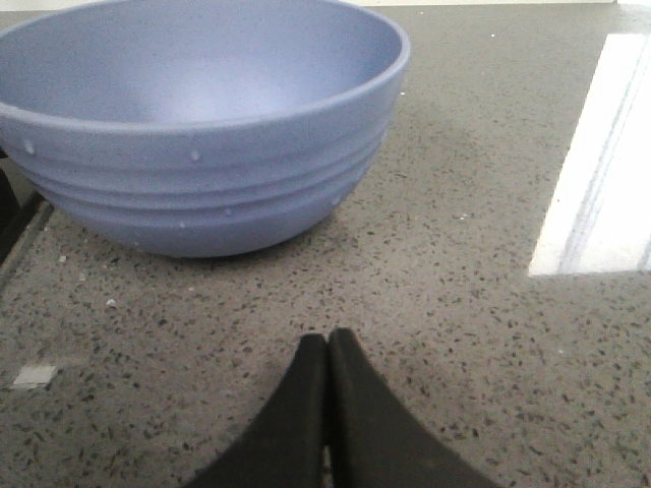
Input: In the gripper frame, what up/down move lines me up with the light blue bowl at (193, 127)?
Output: 0.052 m up
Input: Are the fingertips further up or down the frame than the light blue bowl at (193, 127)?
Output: Down
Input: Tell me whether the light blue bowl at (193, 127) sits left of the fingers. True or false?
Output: True
